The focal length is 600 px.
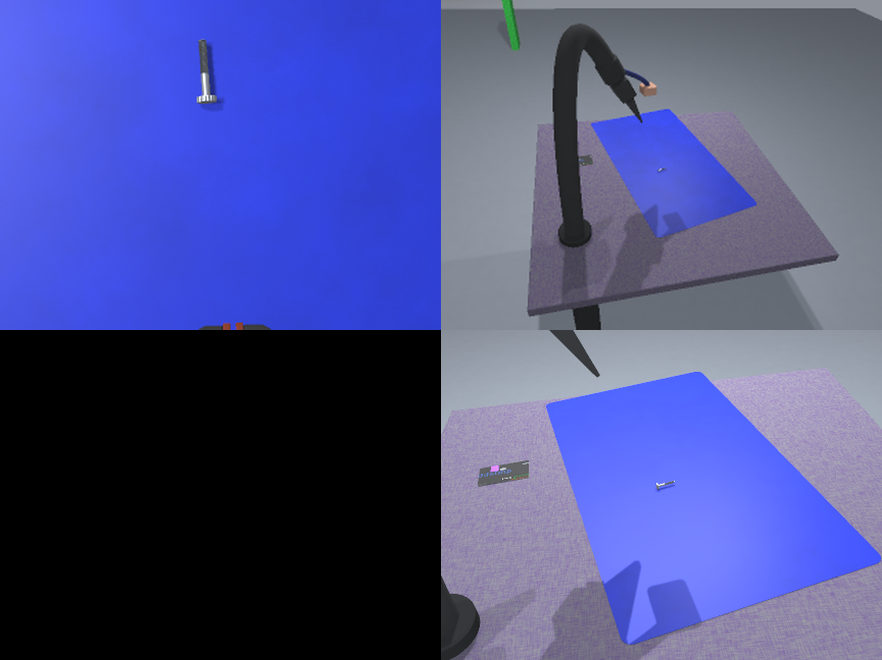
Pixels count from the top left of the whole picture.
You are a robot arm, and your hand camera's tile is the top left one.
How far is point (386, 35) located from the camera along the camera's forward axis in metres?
0.302

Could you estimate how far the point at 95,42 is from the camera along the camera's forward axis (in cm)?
28.9

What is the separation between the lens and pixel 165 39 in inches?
11.49

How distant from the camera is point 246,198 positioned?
0.292 meters

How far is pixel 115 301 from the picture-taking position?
0.284 m

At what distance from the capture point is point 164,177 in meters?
0.289

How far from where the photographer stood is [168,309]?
286 mm

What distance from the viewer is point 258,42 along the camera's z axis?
0.296m

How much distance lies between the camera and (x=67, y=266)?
0.283m
